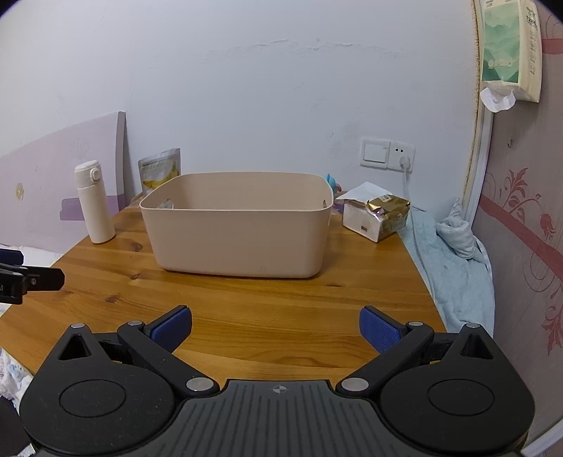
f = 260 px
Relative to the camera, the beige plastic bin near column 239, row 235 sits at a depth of 34cm.
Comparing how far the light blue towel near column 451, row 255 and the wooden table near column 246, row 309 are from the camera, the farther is the light blue towel.
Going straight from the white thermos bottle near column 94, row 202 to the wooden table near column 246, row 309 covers 40cm.
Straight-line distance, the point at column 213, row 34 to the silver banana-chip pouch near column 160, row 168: 45cm.
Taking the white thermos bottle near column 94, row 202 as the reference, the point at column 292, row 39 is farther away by 13cm.
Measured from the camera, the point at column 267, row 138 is 73cm away.
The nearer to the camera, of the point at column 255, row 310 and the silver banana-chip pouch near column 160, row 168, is the point at column 255, row 310.
